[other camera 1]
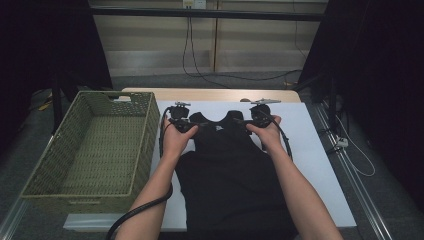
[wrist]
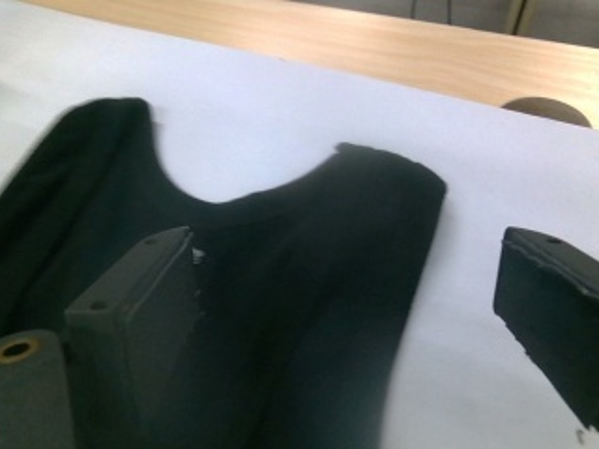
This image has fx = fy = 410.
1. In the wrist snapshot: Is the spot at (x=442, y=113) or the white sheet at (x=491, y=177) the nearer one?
the white sheet at (x=491, y=177)
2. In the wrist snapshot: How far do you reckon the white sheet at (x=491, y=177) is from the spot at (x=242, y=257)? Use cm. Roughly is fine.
roughly 12 centimeters
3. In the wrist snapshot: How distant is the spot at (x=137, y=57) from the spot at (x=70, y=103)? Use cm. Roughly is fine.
roughly 6 centimeters
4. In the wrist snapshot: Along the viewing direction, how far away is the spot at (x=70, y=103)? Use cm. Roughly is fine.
roughly 26 centimeters
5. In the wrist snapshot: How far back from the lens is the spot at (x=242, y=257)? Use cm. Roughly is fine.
roughly 17 centimeters
